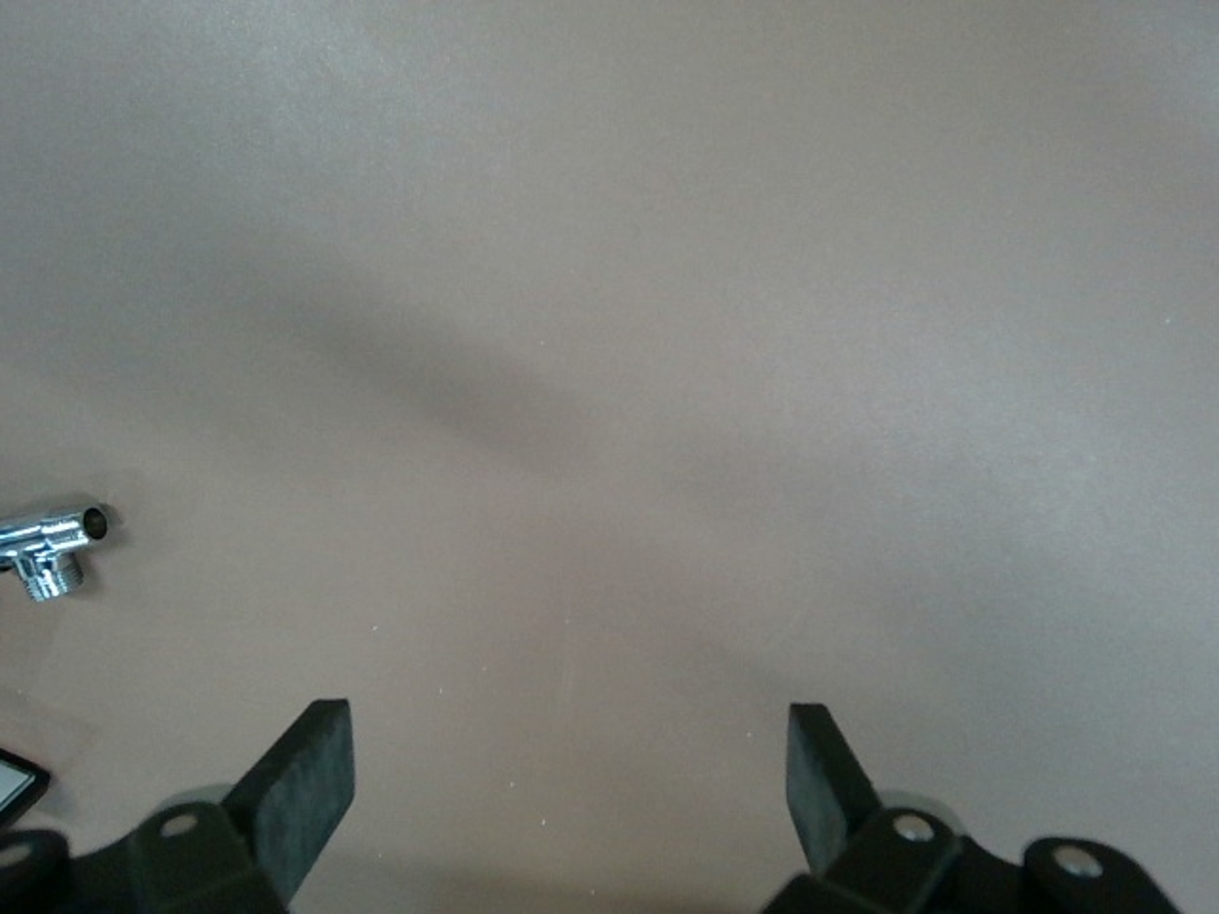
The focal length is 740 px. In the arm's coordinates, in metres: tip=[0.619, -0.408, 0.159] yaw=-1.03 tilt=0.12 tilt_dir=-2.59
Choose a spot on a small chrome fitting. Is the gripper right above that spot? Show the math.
Small chrome fitting: pixel (52, 541)
Going straight down, the gripper lands at: (591, 531)
Gap right in the picture ≈ -0.227 m
Gap up in the picture ≈ 0.003 m
Picture right, in the arm's axes = (cos(yaw), sin(yaw)) = (cos(-1.03), sin(-1.03)) = (0.515, -0.857)
Picture up, in the arm's axes = (-sin(yaw), cos(yaw)) = (0.857, 0.515)
Move = gap right * picture right + gap up * picture up = -0.227 * (0.515, -0.857) + 0.003 * (0.857, 0.515) = (-0.114, 0.196) m
Goal = tip + move = (0.619, -0.408) + (-0.114, 0.196) = (0.505, -0.212) m
Distance to move = sqrt((-0.114)^2 + 0.196^2) = 0.227 m
Lined up (within 0.02 m)? 0.227 >= 0.02, so no
